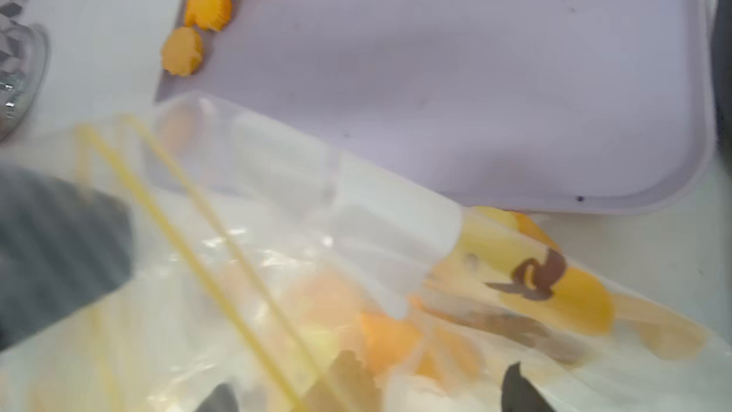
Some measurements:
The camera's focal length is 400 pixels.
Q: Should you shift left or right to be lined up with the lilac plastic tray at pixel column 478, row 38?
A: My answer: right.
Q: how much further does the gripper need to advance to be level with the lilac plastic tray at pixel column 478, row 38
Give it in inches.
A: Something like 7.1 in.
